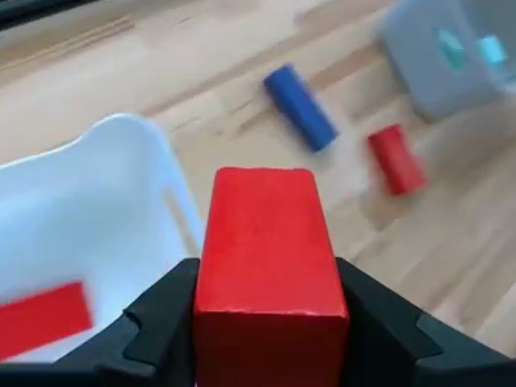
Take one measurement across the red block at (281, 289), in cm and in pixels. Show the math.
True size ≈ 2.9 cm
Opposite edges: (195, 287), (342, 291)
Size in the image = √((342 - 195)² + (291 - 287)²) = 147 px
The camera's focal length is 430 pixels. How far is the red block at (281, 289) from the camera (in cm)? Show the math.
Depth = focal length × true size / size in the image = 430 × 2.9 / 147 = 8.5 cm
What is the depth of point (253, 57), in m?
0.36
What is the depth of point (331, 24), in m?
0.41
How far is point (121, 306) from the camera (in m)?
0.28
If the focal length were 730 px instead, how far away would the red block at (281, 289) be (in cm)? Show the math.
Depth = focal length × true size / size in the image = 730 × 2.9 / 147 = 14.4 cm
